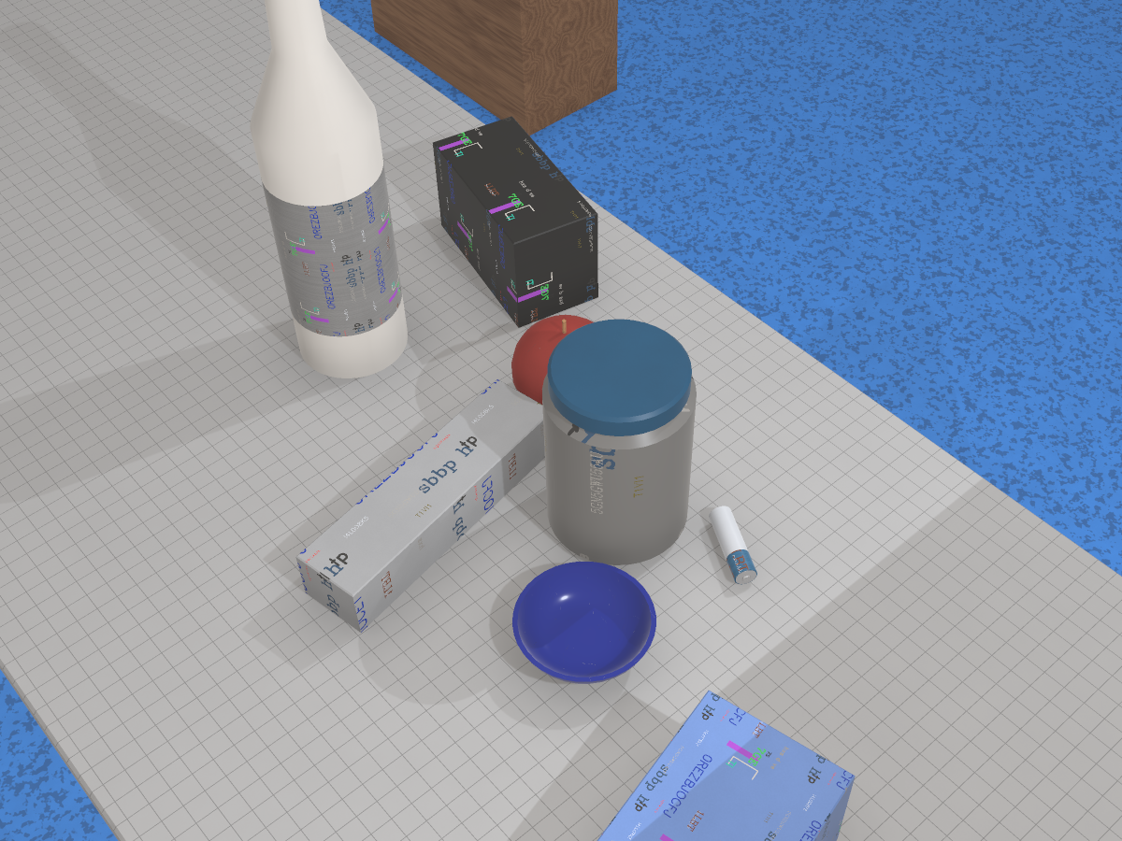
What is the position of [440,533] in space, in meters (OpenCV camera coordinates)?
(-0.072, 0.067, 0.835)

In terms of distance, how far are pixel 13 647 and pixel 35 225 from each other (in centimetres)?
39.0

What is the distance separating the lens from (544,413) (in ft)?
2.572

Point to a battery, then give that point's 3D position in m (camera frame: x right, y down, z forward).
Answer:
(732, 545), at (0.103, 0.075, 0.834)

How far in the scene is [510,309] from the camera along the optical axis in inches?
38.65

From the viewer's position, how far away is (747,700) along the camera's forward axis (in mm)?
778

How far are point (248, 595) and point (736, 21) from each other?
89.81 inches

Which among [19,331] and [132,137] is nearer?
[19,331]

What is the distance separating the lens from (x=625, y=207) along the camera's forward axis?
2454 millimetres

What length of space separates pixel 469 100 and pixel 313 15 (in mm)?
1942

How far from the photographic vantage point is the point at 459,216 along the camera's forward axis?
3.310ft

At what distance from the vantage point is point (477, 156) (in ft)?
3.242

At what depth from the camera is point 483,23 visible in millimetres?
2507

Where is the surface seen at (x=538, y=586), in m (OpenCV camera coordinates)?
(-0.013, 0.096, 0.810)

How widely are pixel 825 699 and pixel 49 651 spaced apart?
0.446m

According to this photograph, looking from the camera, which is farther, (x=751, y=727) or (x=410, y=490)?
(x=410, y=490)

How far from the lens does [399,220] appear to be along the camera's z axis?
3.492 ft

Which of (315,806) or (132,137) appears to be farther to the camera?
(132,137)

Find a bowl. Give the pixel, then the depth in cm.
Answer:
(584, 622), 81.0 cm
